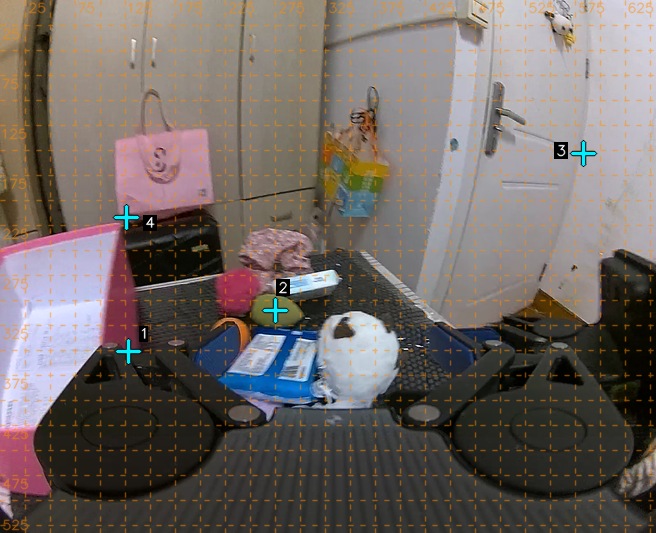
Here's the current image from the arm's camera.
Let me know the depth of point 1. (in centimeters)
23.2
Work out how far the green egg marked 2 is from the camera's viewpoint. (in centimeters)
33.9
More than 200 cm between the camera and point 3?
no
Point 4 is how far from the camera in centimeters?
79.6
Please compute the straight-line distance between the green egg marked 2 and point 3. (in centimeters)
157.3
